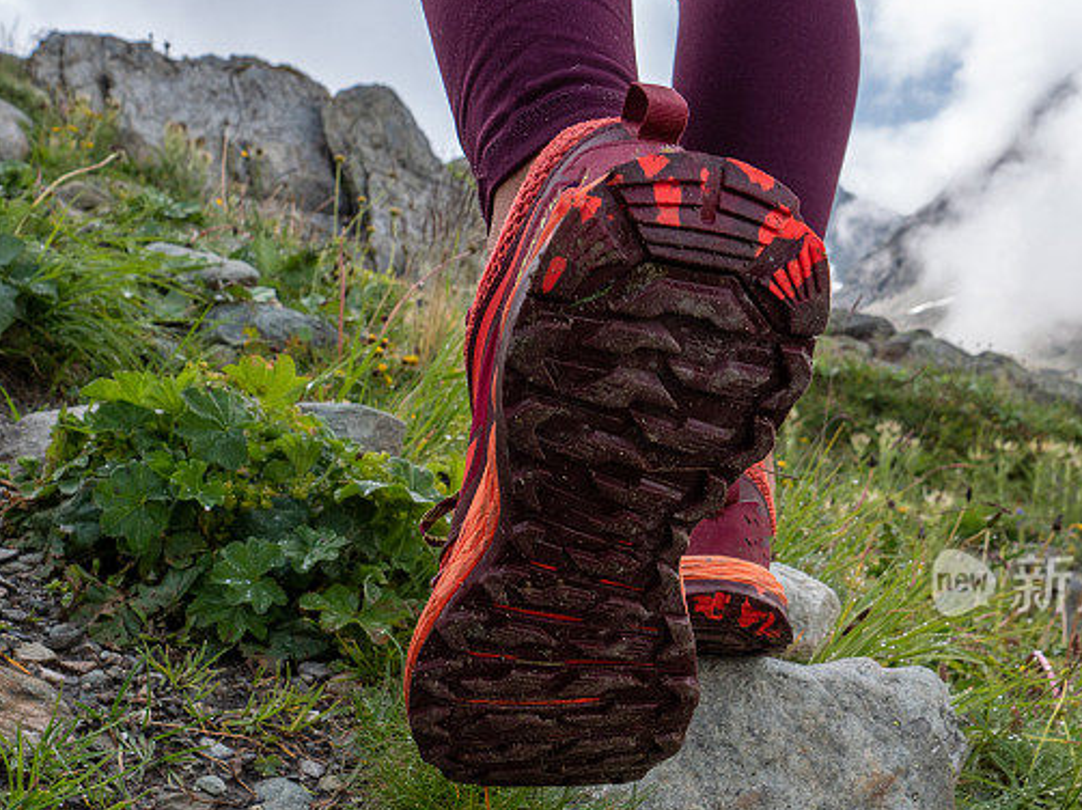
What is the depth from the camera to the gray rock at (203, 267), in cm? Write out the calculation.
Opposite edges: (147, 249), (259, 280)
Physical span across the view ≈ 29.0 cm
Span in the image = √((259 - 147)² + (280 - 249)²) = 116 px
Focal length ≈ 1240 px
Depth = focal length × physical span / span in the image = 1240 × 29.0 / 116 = 310.0 cm
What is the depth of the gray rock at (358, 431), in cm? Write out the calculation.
Opposite edges: (298, 408), (404, 437)
Physical span across the view ≈ 8.0 cm
Span in the image = √((404 - 298)² + (437 - 408)²) = 110 px
Depth = focal length × physical span / span in the image = 1240 × 8.0 / 110 = 90.2 cm
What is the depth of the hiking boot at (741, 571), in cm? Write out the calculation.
Opposite edges: (753, 465), (777, 654)
Physical span across the view ≈ 8.5 cm
Span in the image = √((777 - 753)² + (654 - 465)²) = 191 px
Depth = focal length × physical span / span in the image = 1240 × 8.5 / 191 = 55.2 cm
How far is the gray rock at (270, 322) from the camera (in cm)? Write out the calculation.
Opposite edges: (205, 319), (335, 331)
Physical span across the view ≈ 30.1 cm
Span in the image = √((335 - 205)² + (331 - 319)²) = 131 px
Depth = focal length × physical span / span in the image = 1240 × 30.1 / 131 = 284.9 cm
